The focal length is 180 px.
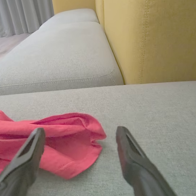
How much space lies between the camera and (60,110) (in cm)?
33.7

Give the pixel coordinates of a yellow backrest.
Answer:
(181, 26)

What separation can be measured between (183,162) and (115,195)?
9.9 cm

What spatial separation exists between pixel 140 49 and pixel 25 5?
3585 mm

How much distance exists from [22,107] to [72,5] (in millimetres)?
2638

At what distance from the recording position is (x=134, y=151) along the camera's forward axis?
91mm

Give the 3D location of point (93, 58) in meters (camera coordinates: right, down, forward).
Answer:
(-0.017, -0.148, 0.691)

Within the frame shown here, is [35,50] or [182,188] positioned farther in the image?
[35,50]

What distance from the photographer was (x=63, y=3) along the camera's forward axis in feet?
8.624

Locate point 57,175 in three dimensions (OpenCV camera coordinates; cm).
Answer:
(-5.1, 9.8, 20.9)

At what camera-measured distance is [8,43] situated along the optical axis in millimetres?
2943

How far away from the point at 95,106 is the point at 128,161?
0.265 m

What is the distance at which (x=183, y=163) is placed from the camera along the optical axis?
22.3 centimetres

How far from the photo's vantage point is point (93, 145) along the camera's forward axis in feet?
0.792

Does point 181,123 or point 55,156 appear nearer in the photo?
point 55,156

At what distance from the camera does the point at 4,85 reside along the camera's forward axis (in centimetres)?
59.2

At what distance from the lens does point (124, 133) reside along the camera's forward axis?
0.102 meters

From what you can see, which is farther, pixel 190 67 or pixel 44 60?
pixel 44 60
